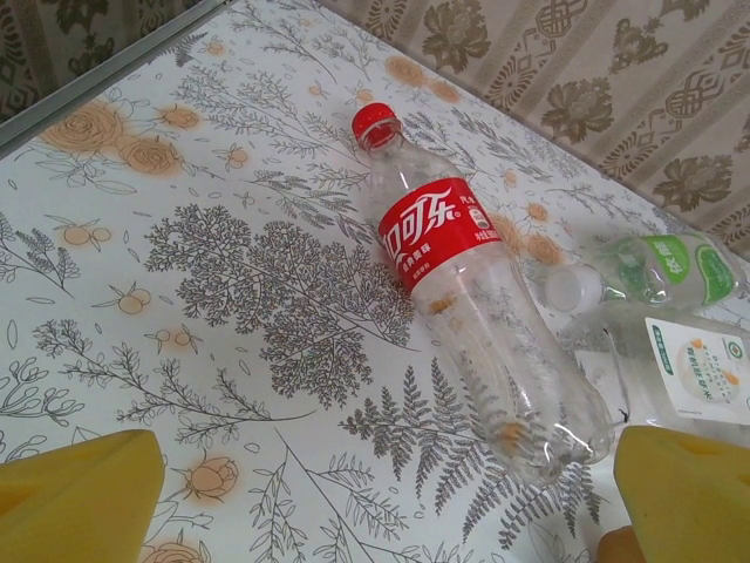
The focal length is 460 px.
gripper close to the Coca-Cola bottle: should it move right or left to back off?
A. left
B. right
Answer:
A
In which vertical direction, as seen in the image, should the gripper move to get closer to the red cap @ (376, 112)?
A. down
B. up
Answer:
B
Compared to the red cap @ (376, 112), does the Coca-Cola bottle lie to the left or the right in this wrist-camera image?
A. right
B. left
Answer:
A
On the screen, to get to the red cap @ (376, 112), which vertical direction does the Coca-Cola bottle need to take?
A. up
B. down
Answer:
A
